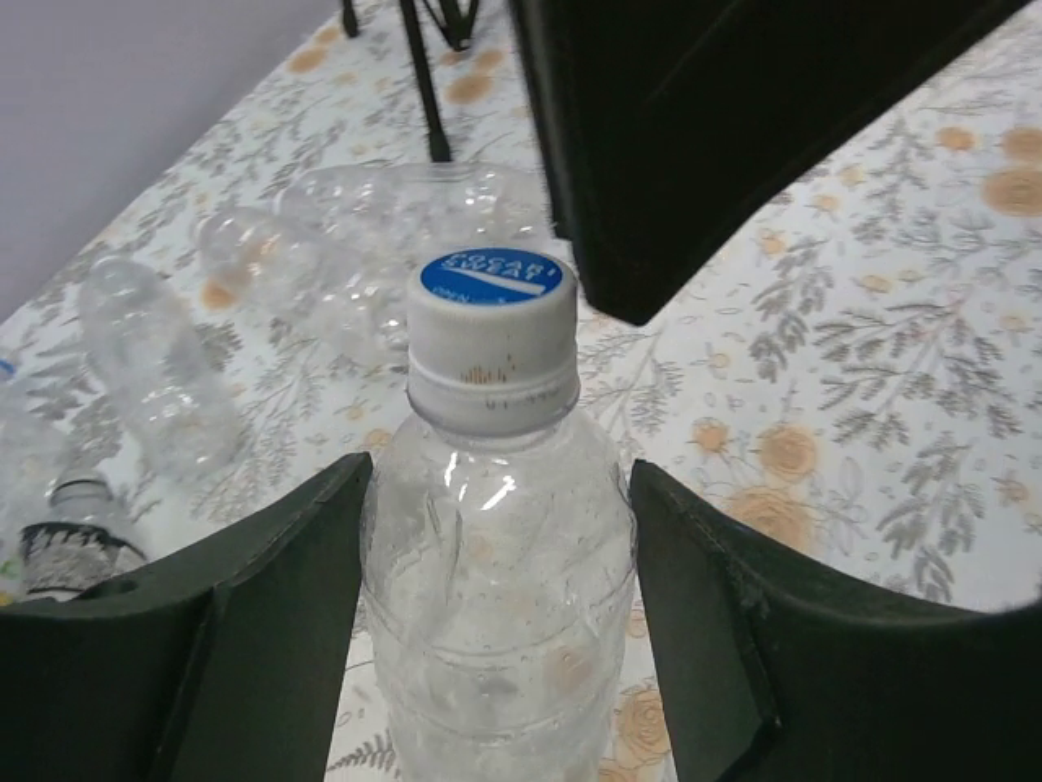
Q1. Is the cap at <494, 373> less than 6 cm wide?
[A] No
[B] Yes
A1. B

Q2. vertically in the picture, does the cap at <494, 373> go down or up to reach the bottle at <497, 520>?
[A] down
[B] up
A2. A

